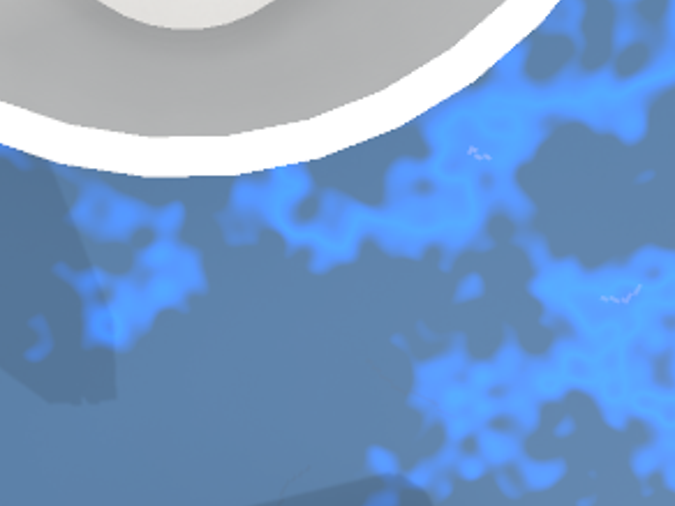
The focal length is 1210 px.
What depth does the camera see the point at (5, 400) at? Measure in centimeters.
I'd estimate 20.2 centimeters.
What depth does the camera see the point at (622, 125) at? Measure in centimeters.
I'd estimate 20.8 centimeters.
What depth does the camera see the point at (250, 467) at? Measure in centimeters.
I'd estimate 20.9 centimeters.
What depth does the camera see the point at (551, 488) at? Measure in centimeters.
I'd estimate 21.6 centimeters.
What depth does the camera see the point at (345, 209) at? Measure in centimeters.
I'd estimate 20.4 centimeters.
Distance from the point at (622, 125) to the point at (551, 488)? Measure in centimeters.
About 6.4 centimeters, straight-line.
